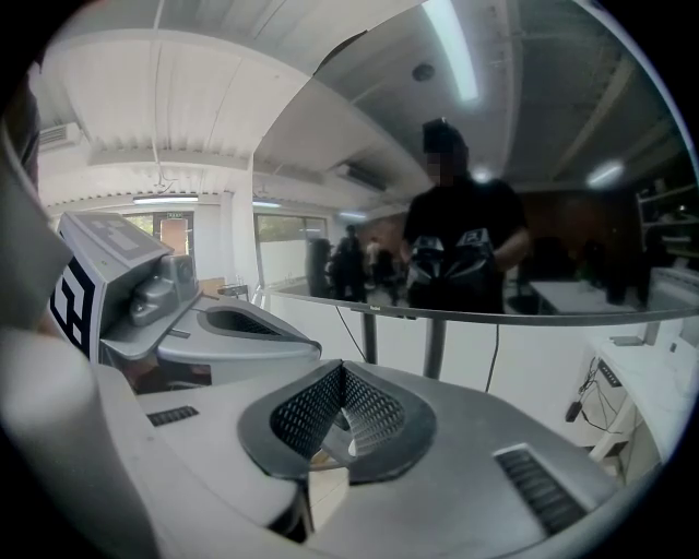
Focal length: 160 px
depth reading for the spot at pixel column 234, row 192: 307.5 centimeters
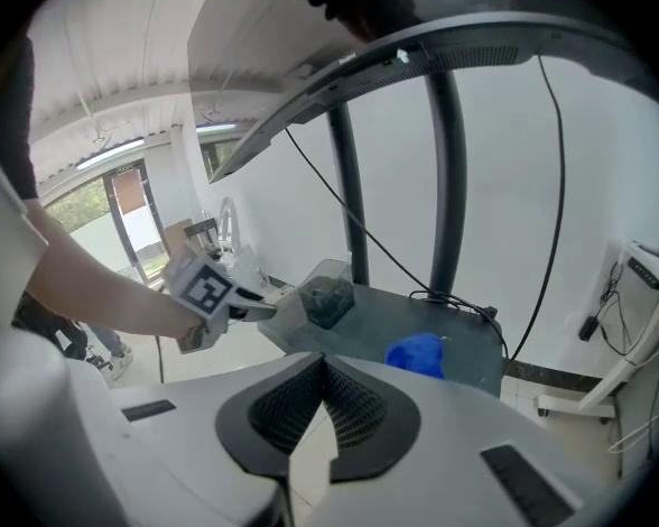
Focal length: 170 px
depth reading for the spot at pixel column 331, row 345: 29.1 centimeters
